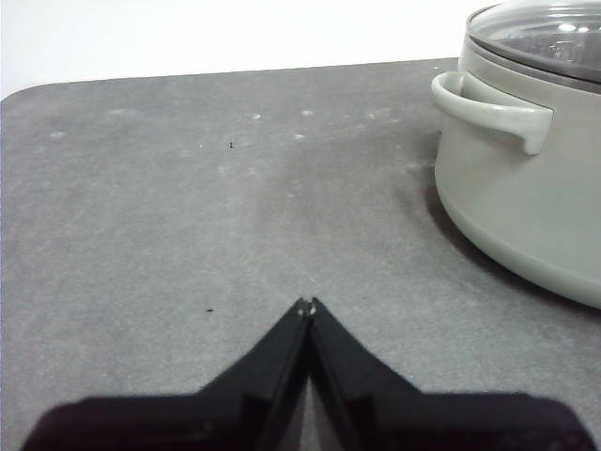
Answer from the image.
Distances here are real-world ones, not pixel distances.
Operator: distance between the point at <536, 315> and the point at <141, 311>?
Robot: 24.7 centimetres.
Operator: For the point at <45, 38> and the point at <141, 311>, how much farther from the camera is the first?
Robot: 37.0 centimetres.
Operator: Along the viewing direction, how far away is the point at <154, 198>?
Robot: 38.5 centimetres.
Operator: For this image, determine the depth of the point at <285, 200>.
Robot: 37.7 centimetres.
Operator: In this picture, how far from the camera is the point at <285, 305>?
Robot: 27.5 centimetres.
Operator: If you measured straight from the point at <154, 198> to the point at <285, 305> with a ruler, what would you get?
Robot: 18.2 centimetres.
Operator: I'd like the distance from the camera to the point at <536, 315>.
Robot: 26.2 centimetres.
